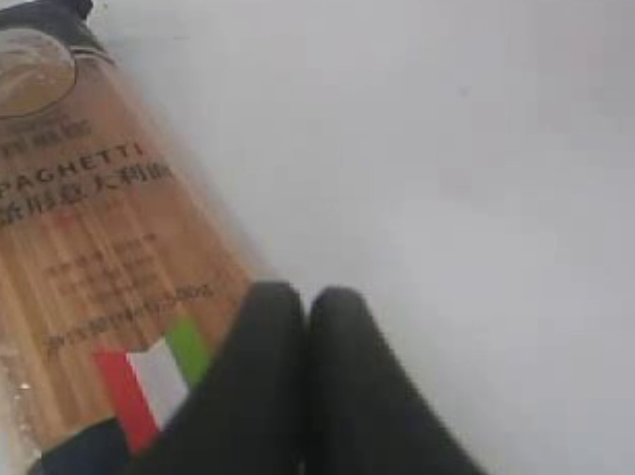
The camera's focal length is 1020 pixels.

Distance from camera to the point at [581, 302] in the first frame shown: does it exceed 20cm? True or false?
True.
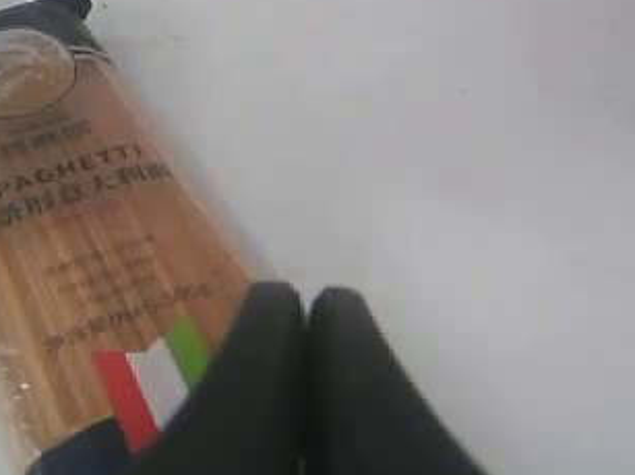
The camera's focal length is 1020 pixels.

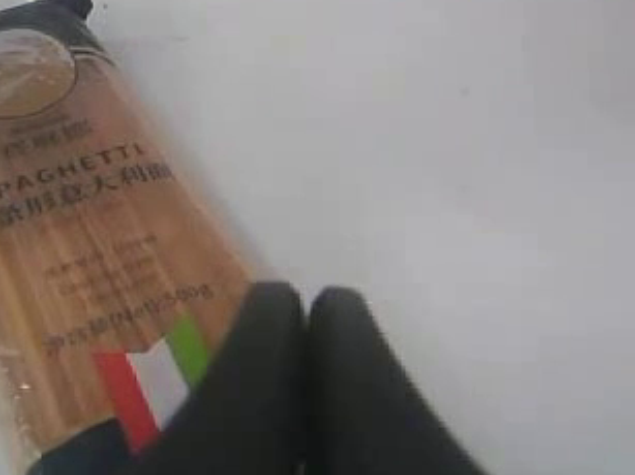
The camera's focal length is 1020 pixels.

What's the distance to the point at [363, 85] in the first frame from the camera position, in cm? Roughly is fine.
44cm.
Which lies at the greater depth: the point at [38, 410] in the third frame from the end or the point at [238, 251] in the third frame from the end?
The point at [238, 251] in the third frame from the end.
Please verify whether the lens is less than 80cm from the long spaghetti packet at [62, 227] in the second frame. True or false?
True.
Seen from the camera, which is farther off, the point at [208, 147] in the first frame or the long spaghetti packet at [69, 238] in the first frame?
The point at [208, 147] in the first frame.
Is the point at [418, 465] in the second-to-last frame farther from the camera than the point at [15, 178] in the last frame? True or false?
False.
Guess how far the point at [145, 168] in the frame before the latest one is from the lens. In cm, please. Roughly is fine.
37cm.
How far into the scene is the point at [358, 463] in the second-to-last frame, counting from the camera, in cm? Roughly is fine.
8cm.
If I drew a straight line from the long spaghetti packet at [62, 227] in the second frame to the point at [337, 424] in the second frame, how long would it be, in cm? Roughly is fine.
27cm.
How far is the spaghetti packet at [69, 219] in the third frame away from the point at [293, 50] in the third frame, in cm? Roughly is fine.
16cm.
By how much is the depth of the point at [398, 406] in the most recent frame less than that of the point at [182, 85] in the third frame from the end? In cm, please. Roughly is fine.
36cm.
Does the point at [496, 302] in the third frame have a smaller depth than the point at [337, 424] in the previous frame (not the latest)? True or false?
False.
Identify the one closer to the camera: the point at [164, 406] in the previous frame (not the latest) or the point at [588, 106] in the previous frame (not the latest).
The point at [164, 406] in the previous frame (not the latest).
